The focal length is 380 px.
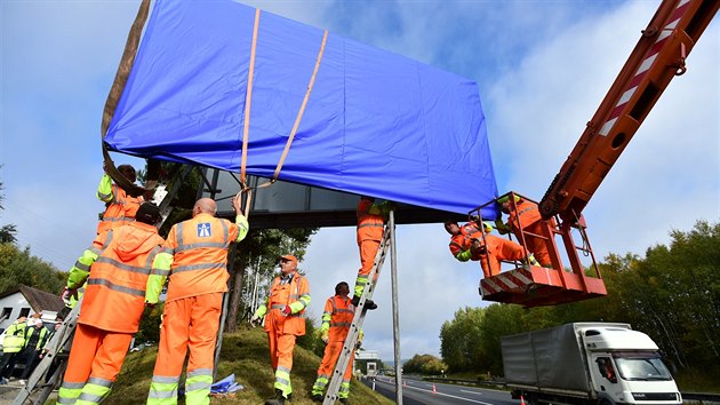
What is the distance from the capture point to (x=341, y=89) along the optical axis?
225 inches

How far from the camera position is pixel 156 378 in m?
3.35

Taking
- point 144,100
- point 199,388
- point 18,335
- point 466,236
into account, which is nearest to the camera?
point 199,388

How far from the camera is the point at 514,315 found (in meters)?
55.4

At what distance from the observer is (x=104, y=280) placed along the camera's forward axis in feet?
12.2

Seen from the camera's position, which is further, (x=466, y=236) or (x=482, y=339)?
(x=482, y=339)

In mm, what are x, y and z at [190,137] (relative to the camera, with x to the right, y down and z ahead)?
(-2053, -781, 4582)

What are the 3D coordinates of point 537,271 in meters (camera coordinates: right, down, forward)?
(2.30, 0.90, 4.91)

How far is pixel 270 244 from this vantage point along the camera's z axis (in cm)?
1437

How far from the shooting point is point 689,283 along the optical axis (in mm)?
31547

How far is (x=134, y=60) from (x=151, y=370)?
661 centimetres

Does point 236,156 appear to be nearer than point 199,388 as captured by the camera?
No

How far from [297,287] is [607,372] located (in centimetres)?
896

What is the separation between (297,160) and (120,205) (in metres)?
2.61

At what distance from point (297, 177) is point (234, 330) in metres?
11.6

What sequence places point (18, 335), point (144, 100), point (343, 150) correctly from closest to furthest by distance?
point (144, 100) → point (343, 150) → point (18, 335)

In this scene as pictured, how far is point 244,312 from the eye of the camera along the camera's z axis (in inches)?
1051

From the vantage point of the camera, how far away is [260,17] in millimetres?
5629

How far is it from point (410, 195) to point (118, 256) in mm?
3746

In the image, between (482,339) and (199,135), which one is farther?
(482,339)

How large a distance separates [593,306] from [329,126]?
43294 millimetres

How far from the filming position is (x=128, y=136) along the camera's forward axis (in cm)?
434

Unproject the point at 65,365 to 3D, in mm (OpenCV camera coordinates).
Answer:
(-3207, 1775, 4129)
